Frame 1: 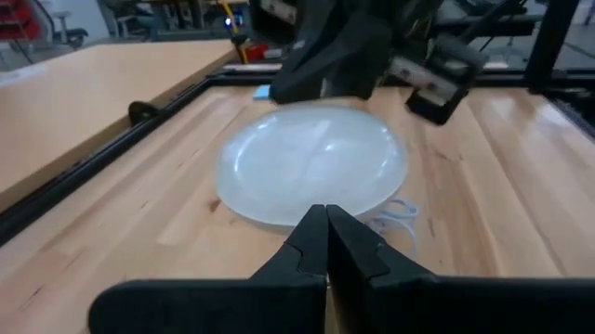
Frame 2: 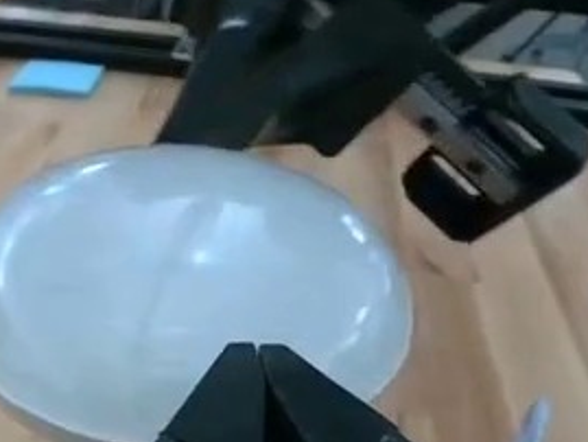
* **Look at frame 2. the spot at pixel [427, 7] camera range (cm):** 24
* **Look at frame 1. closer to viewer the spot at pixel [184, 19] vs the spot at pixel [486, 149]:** spot at pixel [486, 149]
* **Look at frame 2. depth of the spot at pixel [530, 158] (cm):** 23
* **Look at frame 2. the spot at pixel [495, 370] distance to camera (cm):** 37
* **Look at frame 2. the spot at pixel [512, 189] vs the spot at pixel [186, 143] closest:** spot at pixel [186, 143]
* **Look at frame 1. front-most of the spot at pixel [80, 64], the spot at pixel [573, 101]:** spot at pixel [573, 101]
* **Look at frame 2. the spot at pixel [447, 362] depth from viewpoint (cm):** 38
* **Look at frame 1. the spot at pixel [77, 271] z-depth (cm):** 31
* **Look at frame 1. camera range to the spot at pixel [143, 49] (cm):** 106
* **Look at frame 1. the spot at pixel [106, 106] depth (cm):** 63
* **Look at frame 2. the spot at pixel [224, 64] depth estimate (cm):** 21
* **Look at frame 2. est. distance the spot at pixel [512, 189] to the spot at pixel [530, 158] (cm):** 1
